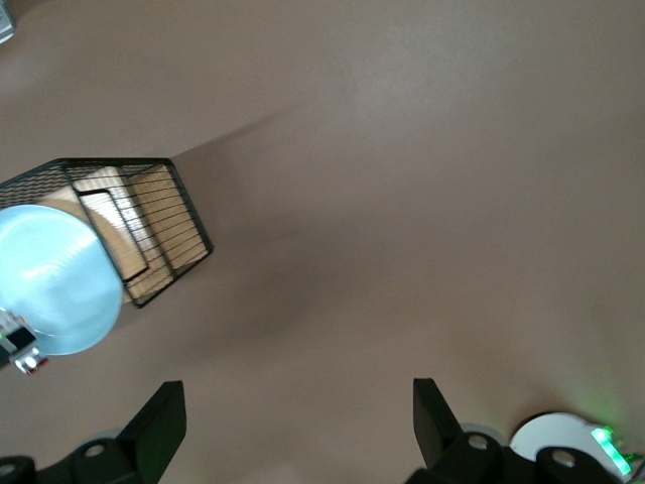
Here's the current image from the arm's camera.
Is the separation between the plate at [50, 277] and the tool tip below 80 cm? yep
